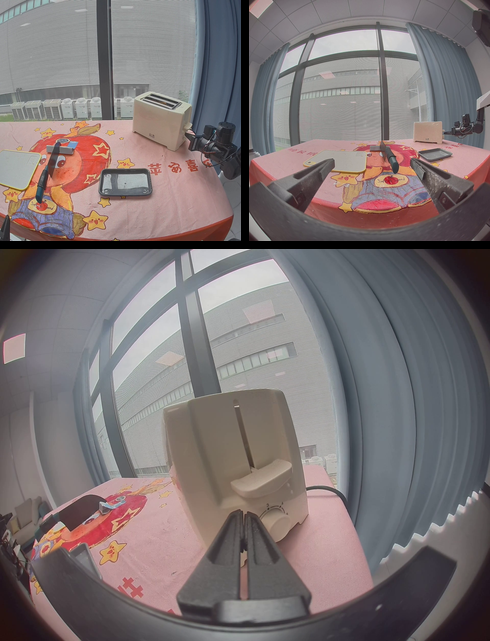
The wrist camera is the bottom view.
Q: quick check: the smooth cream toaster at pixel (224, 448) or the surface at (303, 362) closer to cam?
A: smooth cream toaster at pixel (224, 448)
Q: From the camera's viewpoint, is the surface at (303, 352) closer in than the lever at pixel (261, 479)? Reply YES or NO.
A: NO
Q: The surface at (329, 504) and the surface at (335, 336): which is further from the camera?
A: surface at (335, 336)
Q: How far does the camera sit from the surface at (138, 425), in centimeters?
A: 105.0
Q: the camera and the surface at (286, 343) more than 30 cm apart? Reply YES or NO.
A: YES
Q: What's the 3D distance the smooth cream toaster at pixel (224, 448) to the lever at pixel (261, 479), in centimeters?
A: 3.4
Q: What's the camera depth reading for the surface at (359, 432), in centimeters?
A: 33.9
